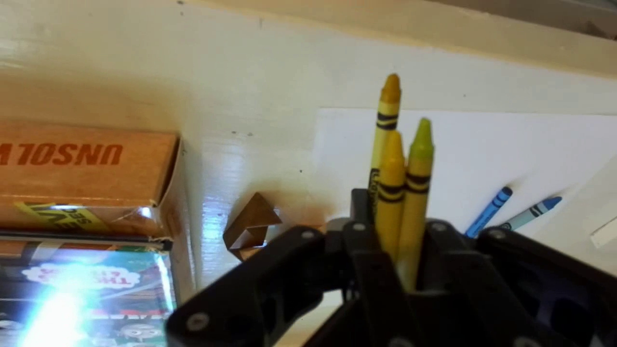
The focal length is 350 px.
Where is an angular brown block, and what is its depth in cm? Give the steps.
Location: (245, 233)
Endpoints: (237, 216), (264, 239)
Span in the image = sqrt((264 - 237)^2 + (239 - 216)^2) = 35 px
True span: about 2.6 cm
Distance = focal length * true span / span in the image = 350 * 2.6 / 35 = 26.0 cm
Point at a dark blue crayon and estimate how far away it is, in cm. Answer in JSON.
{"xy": [504, 194], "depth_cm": 26.6}
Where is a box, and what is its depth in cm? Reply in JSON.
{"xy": [93, 179], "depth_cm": 17.1}
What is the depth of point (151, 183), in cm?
17.5
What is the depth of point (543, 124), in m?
0.224
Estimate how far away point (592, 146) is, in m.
0.244
